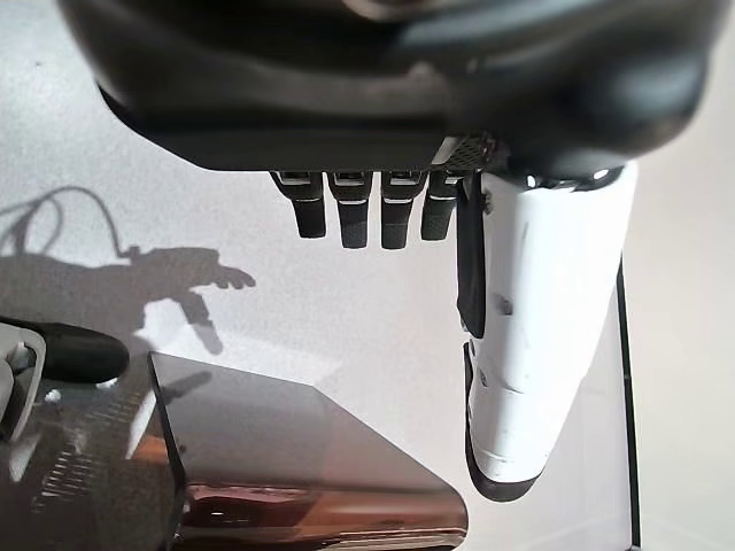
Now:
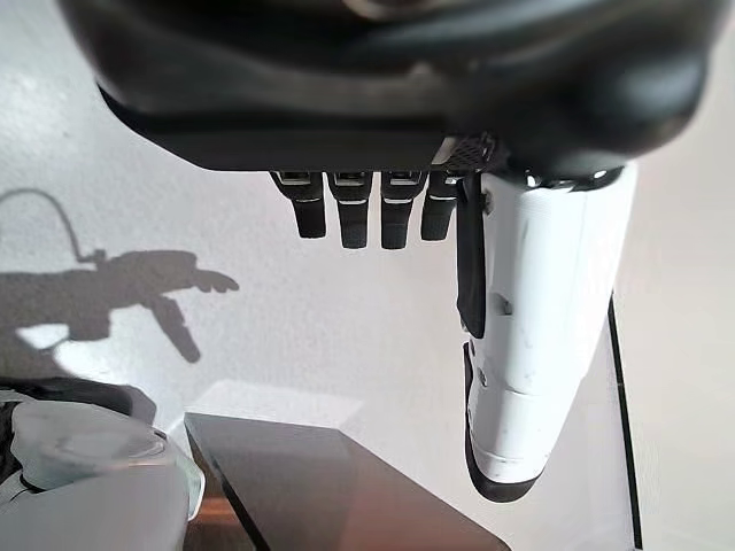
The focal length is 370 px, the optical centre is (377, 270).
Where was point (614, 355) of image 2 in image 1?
[622, 346]
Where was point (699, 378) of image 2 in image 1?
[709, 368]
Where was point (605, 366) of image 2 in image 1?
[611, 360]
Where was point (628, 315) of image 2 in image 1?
[639, 303]
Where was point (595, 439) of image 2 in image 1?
[597, 426]
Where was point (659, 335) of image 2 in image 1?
[670, 325]
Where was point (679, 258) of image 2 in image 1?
[694, 246]
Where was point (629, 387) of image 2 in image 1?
[636, 376]
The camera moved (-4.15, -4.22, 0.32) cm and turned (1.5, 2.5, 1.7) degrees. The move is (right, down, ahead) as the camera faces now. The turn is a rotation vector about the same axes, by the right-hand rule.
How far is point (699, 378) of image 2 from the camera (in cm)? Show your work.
Match in image 1: (709, 368)
Lens distortion: small
With the camera's turn undone = (709, 368) rotated by (-1.5, -2.5, -1.7) degrees = (686, 365)
Parallax in x = 686 - 699 = -13 px
Pixels from centre = 686 - 377 = 309 px
Depth = (focal length * move right - pixels from centre * move ahead) / parallax = (370 * (-4.15) - 309 * 0.32) / (-13) = (-1535.5 - 98.88) / (-13) = -1634.38 / (-13) = 125.7 cm
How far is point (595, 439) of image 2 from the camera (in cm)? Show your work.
Match in image 1: (597, 426)
Lens distortion: small
With the camera's turn undone = (597, 426) rotated by (-1.5, -2.5, -1.7) degrees = (583, 427)
Parallax in x = 583 - 595 = -12 px
Pixels from centre = 583 - 377 = 206 px
Depth = (focal length * move right - pixels from centre * move ahead) / parallax = (370 * (-4.15) - 206 * 0.32) / (-12) = (-1535.5 - 65.92) / (-12) = -1601.42 / (-12) = 133.5 cm
